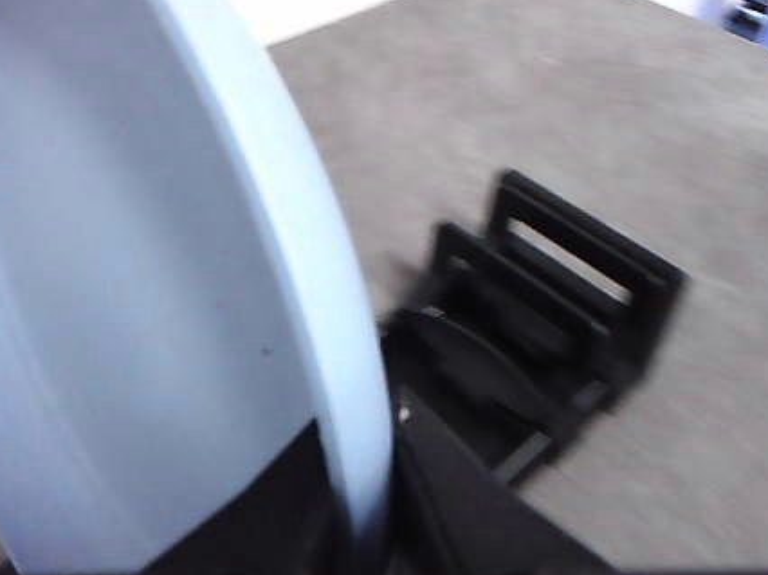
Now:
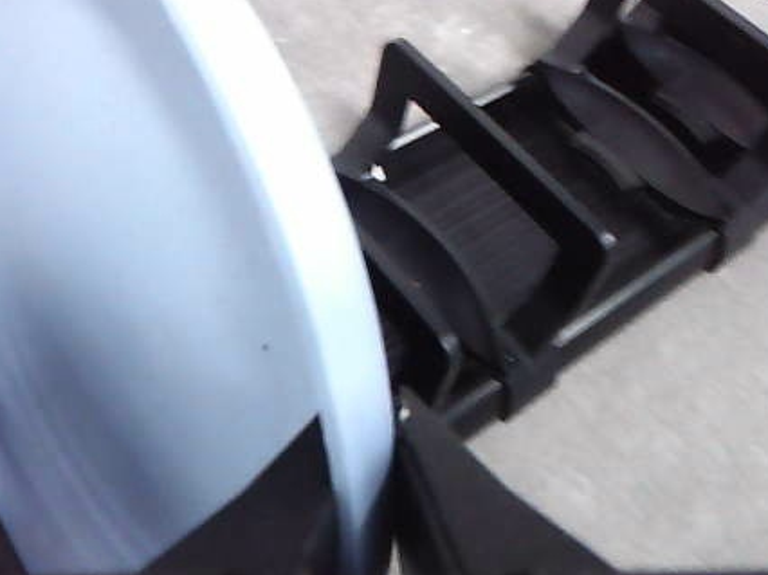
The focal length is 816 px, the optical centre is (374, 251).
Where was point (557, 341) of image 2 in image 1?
hidden
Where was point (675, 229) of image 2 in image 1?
[516, 437]
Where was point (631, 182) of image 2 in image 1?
[482, 399]
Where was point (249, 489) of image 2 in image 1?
on the gripper
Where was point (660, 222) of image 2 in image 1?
[506, 432]
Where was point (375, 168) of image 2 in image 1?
hidden
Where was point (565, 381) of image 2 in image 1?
hidden
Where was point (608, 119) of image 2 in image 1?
[458, 351]
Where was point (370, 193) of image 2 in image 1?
hidden
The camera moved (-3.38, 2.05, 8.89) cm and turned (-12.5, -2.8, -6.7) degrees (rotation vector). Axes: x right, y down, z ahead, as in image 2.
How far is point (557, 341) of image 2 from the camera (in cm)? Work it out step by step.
Match in image 1: hidden, so can't triangulate
Depth by eye ≈ 28.0 cm
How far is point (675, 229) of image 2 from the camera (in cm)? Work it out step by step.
Match in image 1: (516, 437)
Lens distortion: small
Corrected for the turn = (516, 437) rotated by (12.5, 2.8, 6.7) degrees = (541, 274)
Shift in x = 541 - 675 = -134 px
Pixels from centre = 541 - 374 = 167 px
Depth = (focal length × move right - pixels from centre × move ahead) / shift = (816 × (-3.38) - 167 × 8.89) / (-134) = (-2758.08 - 1484.63) / (-134) = -4242.71 / (-134) = 31.7 cm
